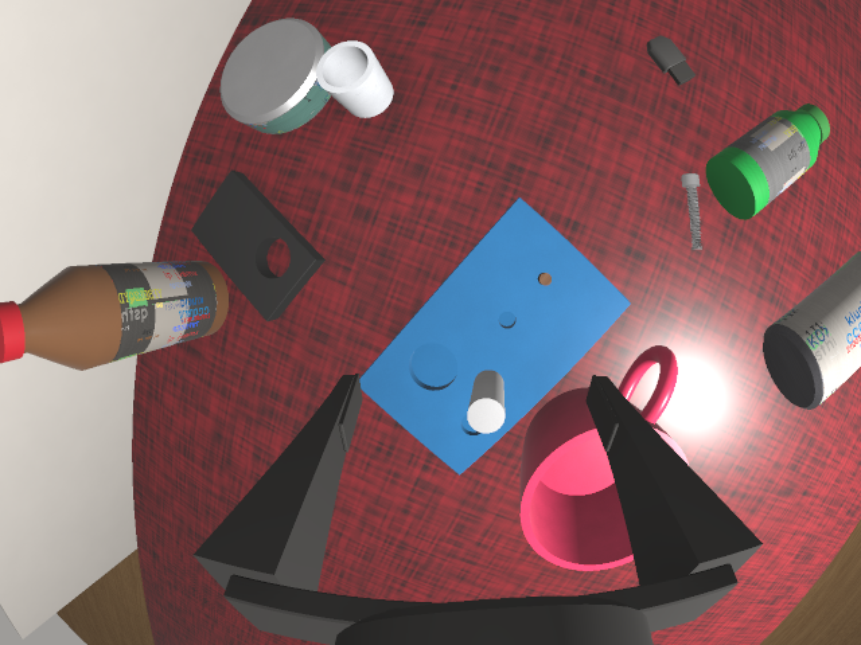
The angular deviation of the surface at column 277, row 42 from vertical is 90°.
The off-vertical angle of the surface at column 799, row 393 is 0°.
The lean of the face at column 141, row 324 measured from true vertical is 0°.
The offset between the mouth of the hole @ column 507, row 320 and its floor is 0.009 metres.
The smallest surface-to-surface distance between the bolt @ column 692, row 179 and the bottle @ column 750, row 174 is 0.008 metres.
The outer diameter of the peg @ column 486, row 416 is 0.016 metres.
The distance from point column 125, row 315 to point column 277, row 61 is 0.188 metres.
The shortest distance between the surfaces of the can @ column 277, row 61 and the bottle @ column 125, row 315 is 0.109 metres.
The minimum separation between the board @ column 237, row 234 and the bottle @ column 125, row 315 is 0.011 metres.
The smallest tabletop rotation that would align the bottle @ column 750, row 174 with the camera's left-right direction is 35°.
